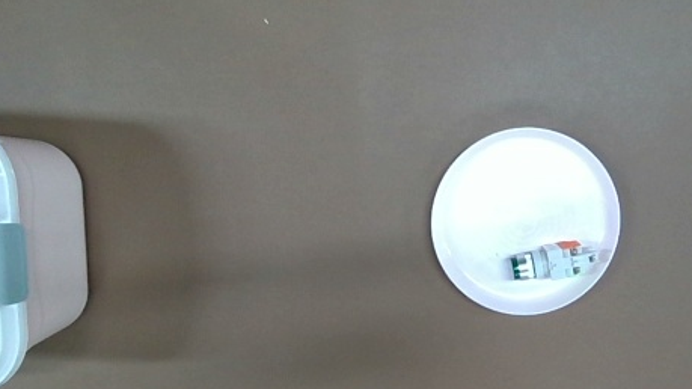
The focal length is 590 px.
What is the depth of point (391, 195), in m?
0.591
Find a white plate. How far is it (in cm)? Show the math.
Pixel: (523, 190)
Opposite edges: (431, 221), (618, 221)
Apparent size = 618 - 431 = 187 px
Real size ≈ 18.4 cm
Depth = focal length × real size / apparent size = 590 × 18.4 / 187 = 58.1 cm
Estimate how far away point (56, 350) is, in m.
0.636
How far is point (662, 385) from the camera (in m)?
0.614
